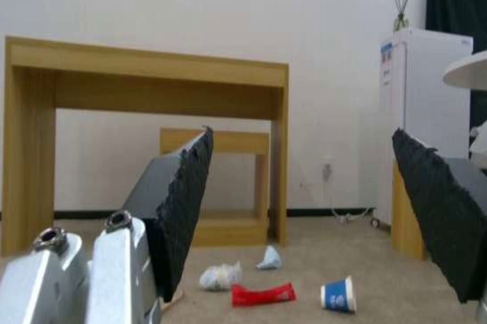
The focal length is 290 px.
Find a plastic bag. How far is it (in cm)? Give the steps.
Position in the image: (217, 278)
Opposite edges: (199, 281), (241, 274)
Apparent size = √((241 - 199)² + (281 - 274)²) = 43 px
Real size ≈ 15.9 cm
Distance from the camera = focal length × real size / apparent size = 290 × 15.9 / 43 = 107.2 cm
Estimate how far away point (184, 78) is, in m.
1.475
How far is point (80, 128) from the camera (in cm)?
193.6
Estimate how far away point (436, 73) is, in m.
1.800
